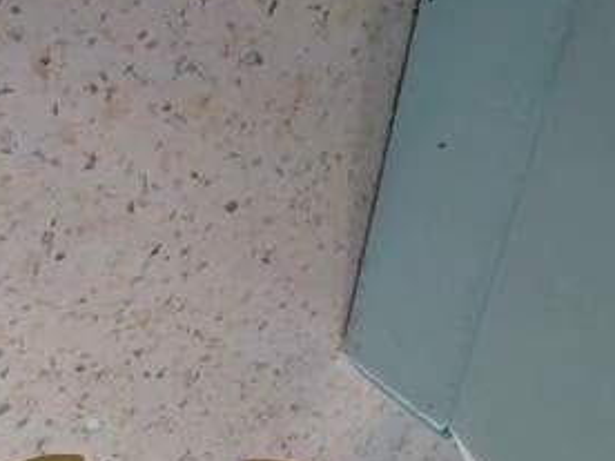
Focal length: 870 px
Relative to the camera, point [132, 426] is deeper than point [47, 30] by 7 centimeters.
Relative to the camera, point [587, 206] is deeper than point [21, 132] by 4 centimeters.
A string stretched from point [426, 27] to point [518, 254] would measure 6 centimeters.
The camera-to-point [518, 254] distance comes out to 22 centimeters.
